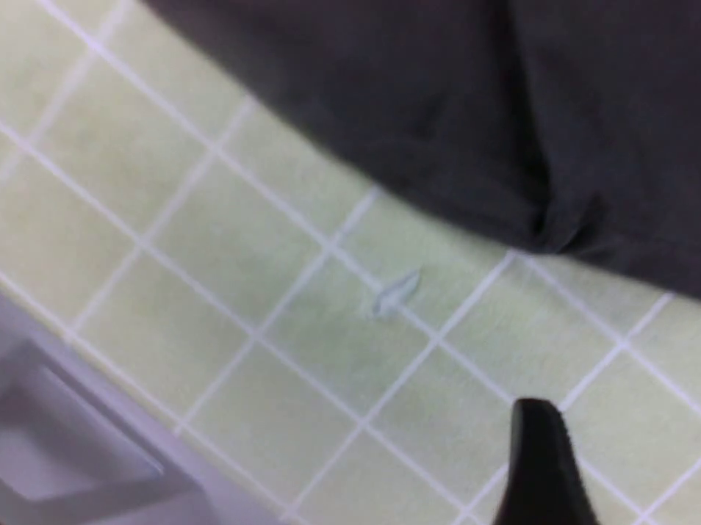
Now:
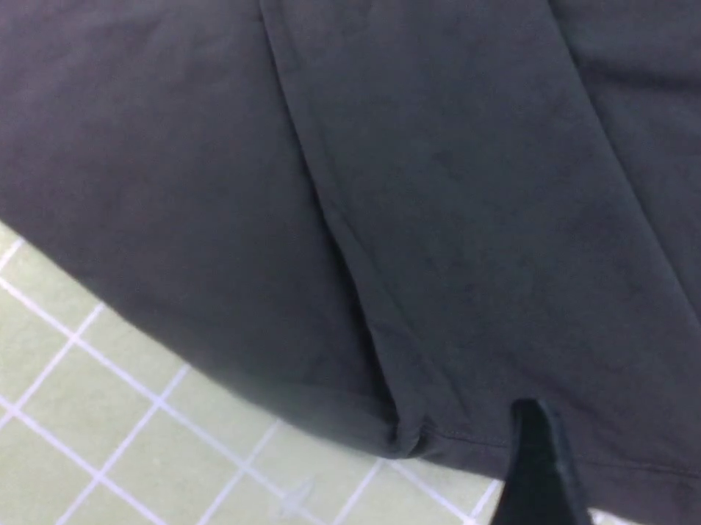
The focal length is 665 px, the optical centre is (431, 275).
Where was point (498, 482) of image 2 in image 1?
[671, 299]
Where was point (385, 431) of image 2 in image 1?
[530, 215]
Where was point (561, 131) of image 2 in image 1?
out of view
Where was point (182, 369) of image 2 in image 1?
[245, 104]
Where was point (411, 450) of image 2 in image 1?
[565, 245]
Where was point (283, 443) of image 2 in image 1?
[382, 220]
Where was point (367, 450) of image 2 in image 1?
[500, 239]
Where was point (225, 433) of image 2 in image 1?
[304, 199]
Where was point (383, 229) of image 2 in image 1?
out of view
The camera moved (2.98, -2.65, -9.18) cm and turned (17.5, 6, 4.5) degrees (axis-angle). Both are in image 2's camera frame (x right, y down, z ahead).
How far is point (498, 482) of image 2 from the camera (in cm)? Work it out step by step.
Match in image 1: (671, 299)
Lens distortion: small
With the camera's turn undone = (671, 299) rotated by (-17.5, -6, -4.5) degrees = (615, 490)
Parallax in x = 615 − 498 = 117 px
Pixels from centre = 615 − 431 = 184 px
Depth = (focal length × move right − pixels from centre × move ahead) / parallax = (665 × 2.98 − 184 × (-9.18)) / 117 = (1981.7 − (-1689.12)) / 117 = 3670.82 / 117 = 31.4 cm
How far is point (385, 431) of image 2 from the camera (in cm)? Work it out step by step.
Match in image 1: (530, 215)
Lens distortion: small
With the camera's turn undone = (530, 215) rotated by (-17.5, -6, -4.5) degrees = (463, 415)
Parallax in x = 463 − 385 = 78 px
Pixels from centre = 463 − 431 = 32 px
Depth = (focal length × move right − pixels from centre × move ahead) / parallax = (665 × 2.98 − 32 × (-9.18)) / 78 = (1981.7 − (-293.76)) / 78 = 2275.46 / 78 = 29.2 cm
